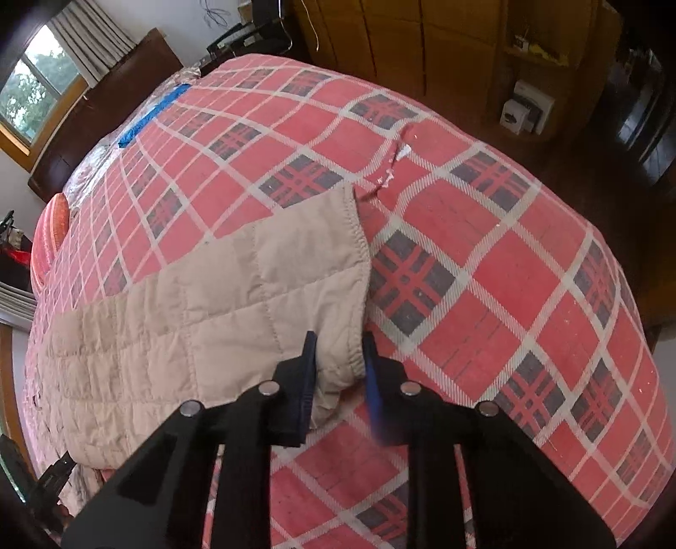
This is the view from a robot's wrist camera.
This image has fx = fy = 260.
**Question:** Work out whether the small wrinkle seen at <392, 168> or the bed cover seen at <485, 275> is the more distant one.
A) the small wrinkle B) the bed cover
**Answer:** A

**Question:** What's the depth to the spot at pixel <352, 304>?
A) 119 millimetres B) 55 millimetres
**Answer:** A

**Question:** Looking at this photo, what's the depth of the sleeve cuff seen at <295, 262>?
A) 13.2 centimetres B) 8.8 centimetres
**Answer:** A

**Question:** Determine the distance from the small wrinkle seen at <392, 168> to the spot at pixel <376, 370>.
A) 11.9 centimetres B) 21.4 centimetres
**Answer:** A

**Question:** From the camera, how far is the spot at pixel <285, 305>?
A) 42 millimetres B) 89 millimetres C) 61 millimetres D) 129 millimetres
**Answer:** D

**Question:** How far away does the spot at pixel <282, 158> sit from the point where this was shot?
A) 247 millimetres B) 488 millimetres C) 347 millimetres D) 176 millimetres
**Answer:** D

